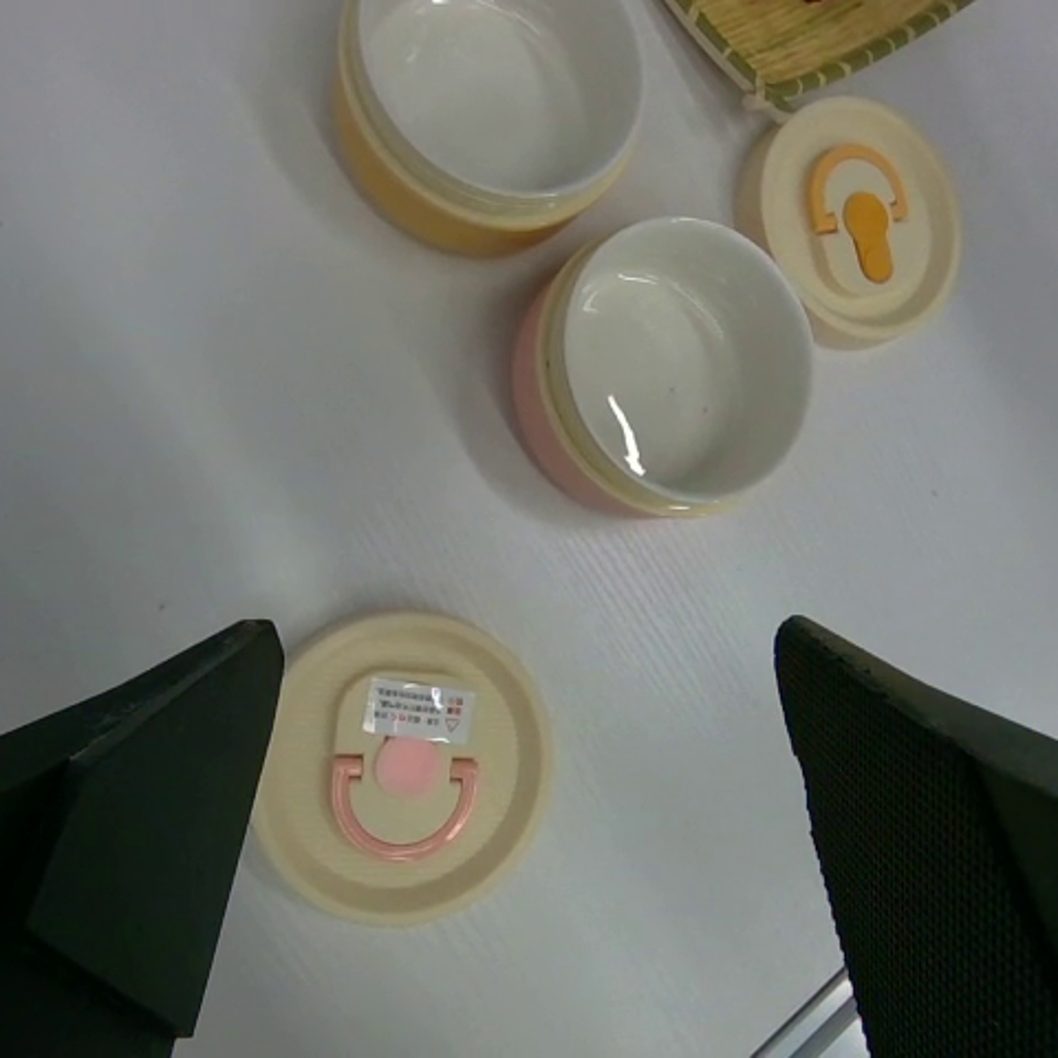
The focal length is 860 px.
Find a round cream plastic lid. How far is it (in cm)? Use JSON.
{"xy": [411, 649], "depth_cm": 32.5}
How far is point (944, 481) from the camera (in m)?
0.427
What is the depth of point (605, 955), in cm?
35.7
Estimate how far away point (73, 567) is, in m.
0.299
